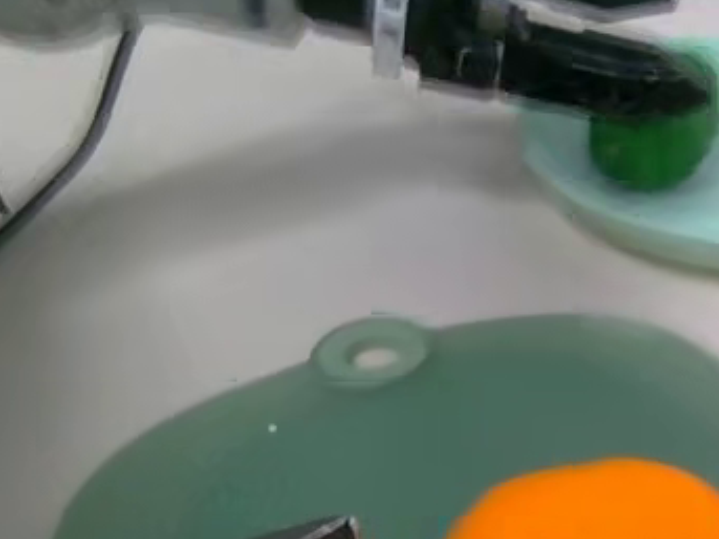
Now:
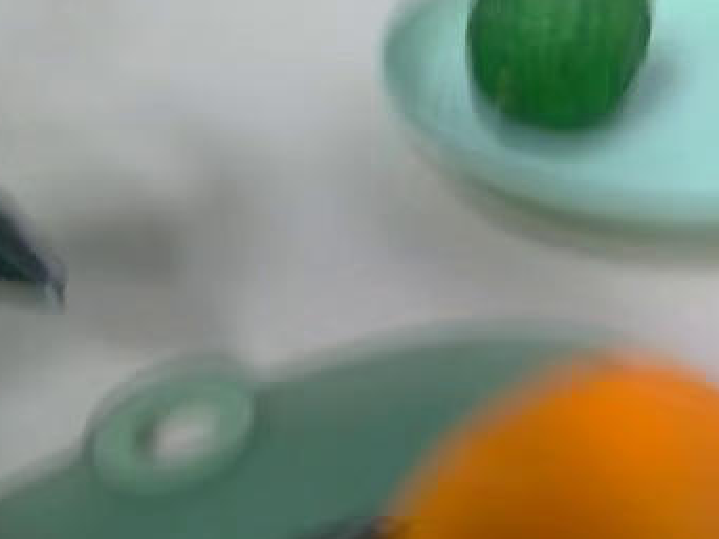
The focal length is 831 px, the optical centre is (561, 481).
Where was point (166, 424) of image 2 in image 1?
[366, 355]
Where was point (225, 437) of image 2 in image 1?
[406, 363]
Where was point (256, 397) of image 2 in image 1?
[429, 338]
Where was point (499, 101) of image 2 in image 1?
[606, 171]
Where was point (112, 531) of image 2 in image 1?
[334, 409]
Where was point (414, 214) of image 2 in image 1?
[536, 238]
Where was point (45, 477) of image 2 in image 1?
[287, 374]
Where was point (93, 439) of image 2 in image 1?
[317, 356]
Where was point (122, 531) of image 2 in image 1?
[341, 410]
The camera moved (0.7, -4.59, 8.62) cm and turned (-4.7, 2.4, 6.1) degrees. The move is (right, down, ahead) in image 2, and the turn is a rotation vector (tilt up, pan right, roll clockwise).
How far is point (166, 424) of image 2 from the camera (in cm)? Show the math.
Match in image 1: (366, 355)
Lens distortion: small
Without the rotation = (366, 355) rotated by (4.7, -2.4, -6.1) degrees = (309, 307)
Shift in x = 309 - 166 = 143 px
Pixels from centre = 309 - 561 = -252 px
Depth = (focal length × move right - pixels from centre × move ahead) / shift = (831 × 0.7 - (-252) × 8.62) / 143 = (581.7 - (-2172.24)) / 143 = 2753.94 / 143 = 19.3 cm
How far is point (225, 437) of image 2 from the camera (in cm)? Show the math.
Match in image 1: (406, 363)
Lens distortion: small
Without the rotation = (406, 363) rotated by (4.7, -2.4, -6.1) degrees = (352, 311)
Shift in x = 352 - 225 = 127 px
Pixels from centre = 352 - 561 = -209 px
Depth = (focal length × move right - pixels from centre × move ahead) / shift = (831 × 0.7 - (-209) × 8.62) / 127 = (581.7 - (-1801.58)) / 127 = 2383.28 / 127 = 18.8 cm
